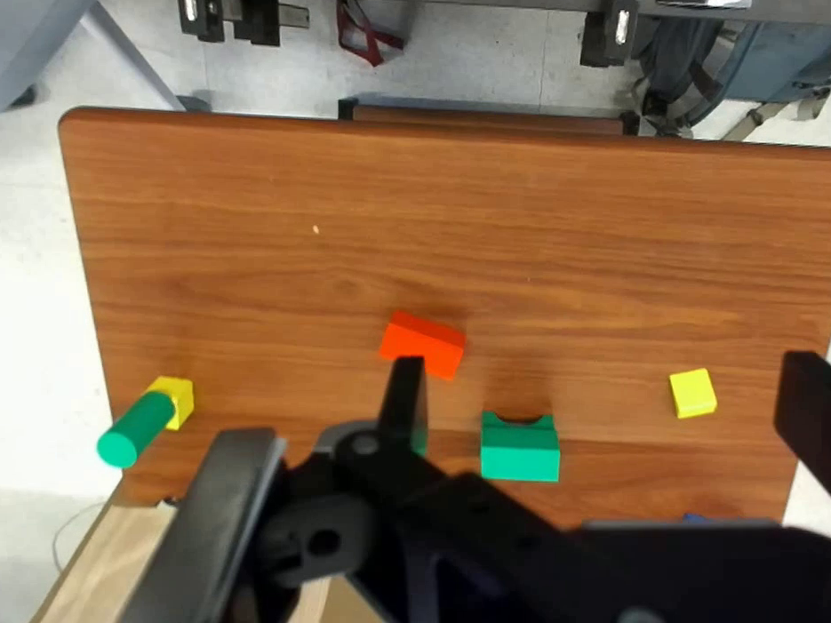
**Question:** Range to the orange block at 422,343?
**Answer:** 50.1 cm

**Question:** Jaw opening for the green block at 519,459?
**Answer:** 6.0 cm

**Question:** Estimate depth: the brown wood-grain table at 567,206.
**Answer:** 48.1 cm

